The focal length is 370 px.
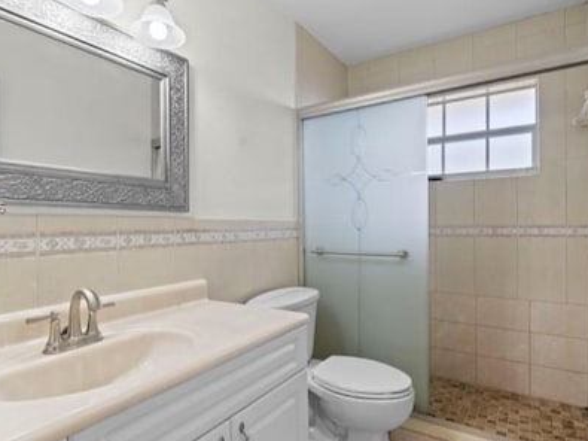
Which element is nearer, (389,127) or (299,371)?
(299,371)

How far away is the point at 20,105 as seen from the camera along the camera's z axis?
3.45 feet

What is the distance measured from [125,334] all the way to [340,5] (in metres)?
1.99

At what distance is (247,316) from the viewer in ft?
4.18

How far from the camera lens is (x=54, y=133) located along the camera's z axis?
1123mm

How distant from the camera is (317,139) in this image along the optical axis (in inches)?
87.6

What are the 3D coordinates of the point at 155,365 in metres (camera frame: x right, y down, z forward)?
(-0.32, 0.33, 0.86)

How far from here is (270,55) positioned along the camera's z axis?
203 centimetres

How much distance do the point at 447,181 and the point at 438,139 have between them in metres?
0.32

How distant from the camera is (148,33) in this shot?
4.29ft

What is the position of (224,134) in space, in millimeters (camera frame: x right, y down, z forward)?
(-327, -402, 1715)

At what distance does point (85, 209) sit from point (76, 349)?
0.42 metres

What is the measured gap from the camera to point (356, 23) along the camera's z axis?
2262 mm

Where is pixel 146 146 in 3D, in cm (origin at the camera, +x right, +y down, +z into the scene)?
(-55, -28, 138)

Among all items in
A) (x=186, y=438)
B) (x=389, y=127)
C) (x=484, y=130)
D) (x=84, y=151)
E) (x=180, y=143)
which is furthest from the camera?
(x=484, y=130)

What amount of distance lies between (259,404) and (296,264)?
118cm

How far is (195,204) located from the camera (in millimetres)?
1559

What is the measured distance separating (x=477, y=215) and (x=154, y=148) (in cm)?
200

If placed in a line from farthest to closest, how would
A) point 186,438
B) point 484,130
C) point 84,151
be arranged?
point 484,130
point 84,151
point 186,438

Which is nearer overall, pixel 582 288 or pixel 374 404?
pixel 374 404

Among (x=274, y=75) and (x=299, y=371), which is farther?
(x=274, y=75)

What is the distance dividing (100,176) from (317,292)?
1225 millimetres

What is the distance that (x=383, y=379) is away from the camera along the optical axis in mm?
1643
